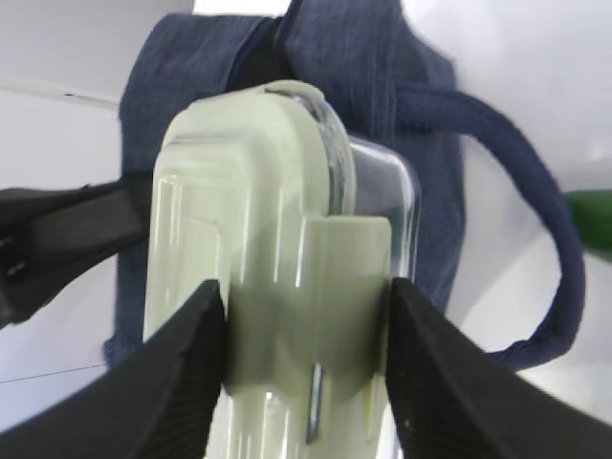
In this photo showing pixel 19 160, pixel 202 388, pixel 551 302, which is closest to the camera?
pixel 202 388

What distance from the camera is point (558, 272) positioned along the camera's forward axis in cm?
29.3

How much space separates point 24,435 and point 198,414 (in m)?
0.036

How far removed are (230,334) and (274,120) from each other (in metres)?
0.051

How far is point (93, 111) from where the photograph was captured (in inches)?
41.26

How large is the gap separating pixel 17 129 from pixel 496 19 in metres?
0.965

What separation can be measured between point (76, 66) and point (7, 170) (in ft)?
0.853

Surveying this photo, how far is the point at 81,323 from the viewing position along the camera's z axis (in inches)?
52.11

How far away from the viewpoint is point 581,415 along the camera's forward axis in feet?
0.213

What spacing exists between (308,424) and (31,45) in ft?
3.536

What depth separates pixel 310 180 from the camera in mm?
97

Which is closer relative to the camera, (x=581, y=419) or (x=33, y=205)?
(x=581, y=419)

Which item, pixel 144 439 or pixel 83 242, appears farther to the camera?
pixel 83 242

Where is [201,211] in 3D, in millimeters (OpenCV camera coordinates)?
(-29, 0, 126)

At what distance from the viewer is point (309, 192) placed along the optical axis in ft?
0.318

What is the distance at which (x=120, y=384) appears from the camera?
7.5 centimetres

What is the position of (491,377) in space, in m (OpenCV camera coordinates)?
(0.029, 0.026, 0.076)

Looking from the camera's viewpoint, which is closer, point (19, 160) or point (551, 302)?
point (551, 302)

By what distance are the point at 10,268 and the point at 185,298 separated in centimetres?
12.7

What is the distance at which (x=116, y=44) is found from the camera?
103.5 cm

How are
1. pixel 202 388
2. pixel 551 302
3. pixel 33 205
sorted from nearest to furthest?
pixel 202 388 → pixel 33 205 → pixel 551 302

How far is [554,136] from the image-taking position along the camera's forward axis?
29.8cm

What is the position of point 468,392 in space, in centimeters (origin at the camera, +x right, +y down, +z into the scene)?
(2.4, 2.7, 7.1)
